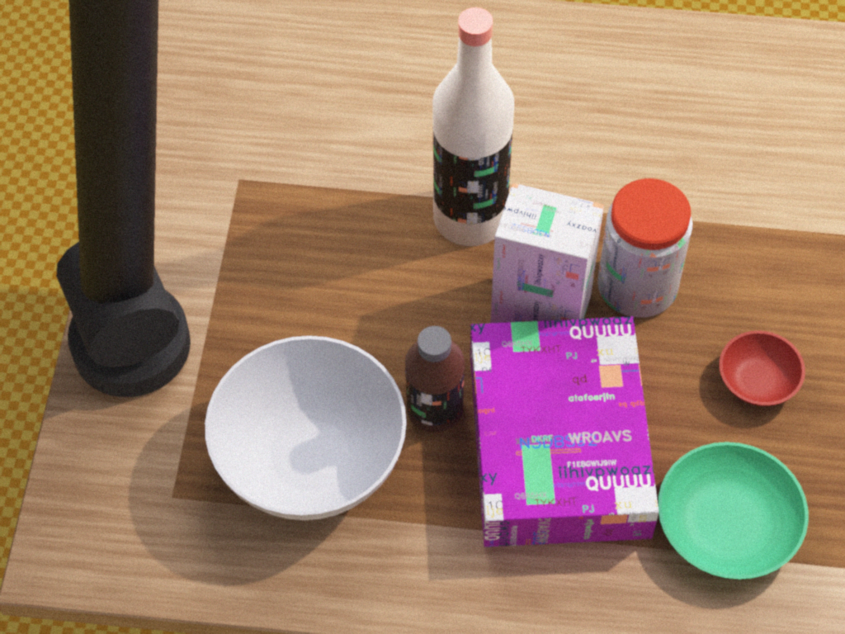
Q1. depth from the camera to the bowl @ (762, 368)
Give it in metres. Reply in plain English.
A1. The bowl @ (762, 368) lies at roughly 1.7 metres from the camera.

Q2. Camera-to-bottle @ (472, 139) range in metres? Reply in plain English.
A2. The camera is separated from the bottle @ (472, 139) by 1.6 metres.

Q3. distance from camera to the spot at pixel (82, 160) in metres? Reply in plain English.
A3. The spot at pixel (82, 160) has a depth from the camera of 1.4 metres.

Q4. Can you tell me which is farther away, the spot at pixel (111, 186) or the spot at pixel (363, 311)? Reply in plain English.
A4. Given the spot at pixel (111, 186) and the spot at pixel (363, 311), the farther one from the lens is the spot at pixel (363, 311).

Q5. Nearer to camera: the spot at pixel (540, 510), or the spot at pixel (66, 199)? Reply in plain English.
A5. Between the spot at pixel (540, 510) and the spot at pixel (66, 199), the one closer to the camera is the spot at pixel (540, 510).

